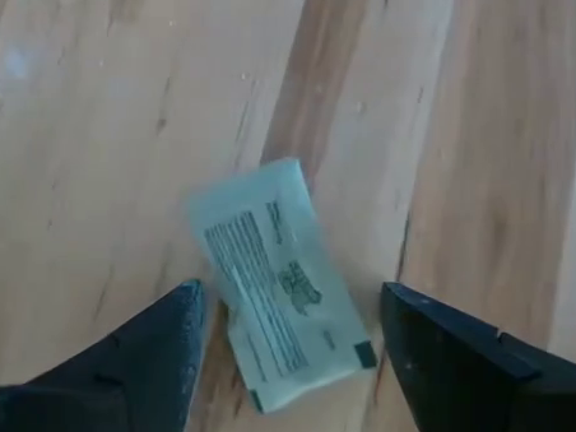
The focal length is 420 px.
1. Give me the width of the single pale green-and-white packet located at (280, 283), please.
about 0.029 meters
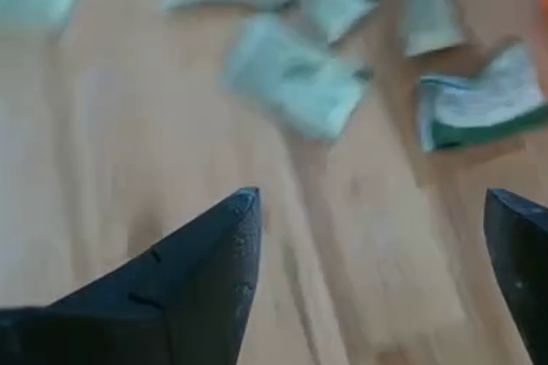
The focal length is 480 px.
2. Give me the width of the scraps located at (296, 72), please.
about 0.034 meters
